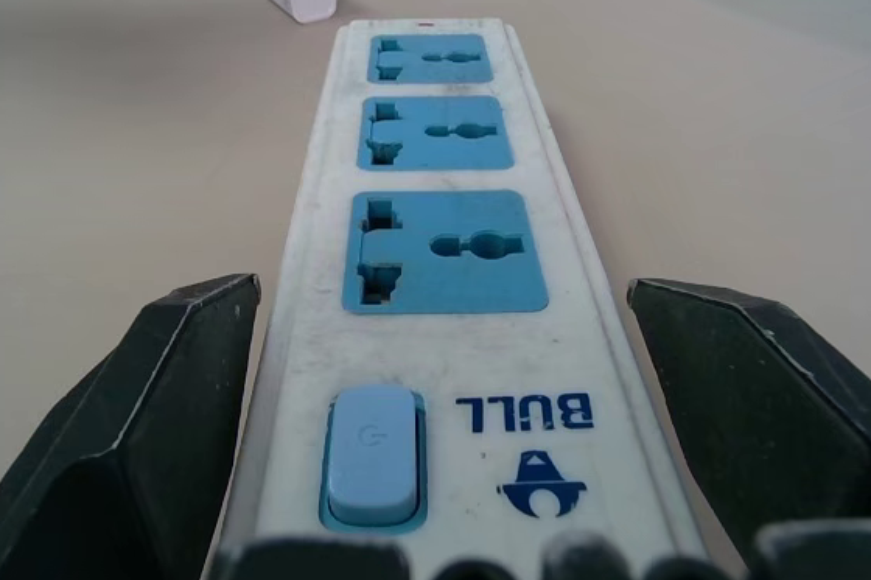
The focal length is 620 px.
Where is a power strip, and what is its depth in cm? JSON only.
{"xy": [453, 406], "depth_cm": 8.0}
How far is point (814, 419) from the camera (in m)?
0.062
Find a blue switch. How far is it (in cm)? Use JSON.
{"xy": [374, 459], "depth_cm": 7.2}
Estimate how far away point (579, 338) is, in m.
0.089
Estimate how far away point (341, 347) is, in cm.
8.8
